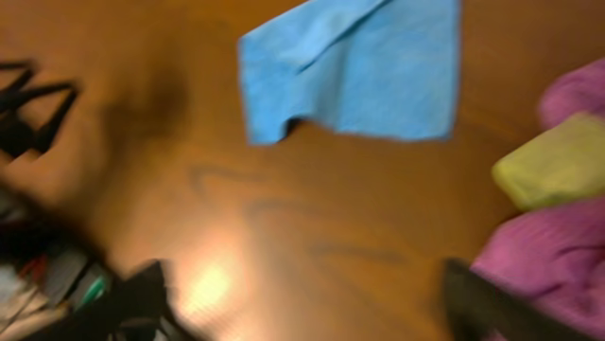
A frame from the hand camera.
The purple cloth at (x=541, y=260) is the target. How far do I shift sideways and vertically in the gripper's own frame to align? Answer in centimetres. right: 24.4 centimetres, down: 14.1 centimetres
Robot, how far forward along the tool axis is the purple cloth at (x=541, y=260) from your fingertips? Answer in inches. 6.8 inches
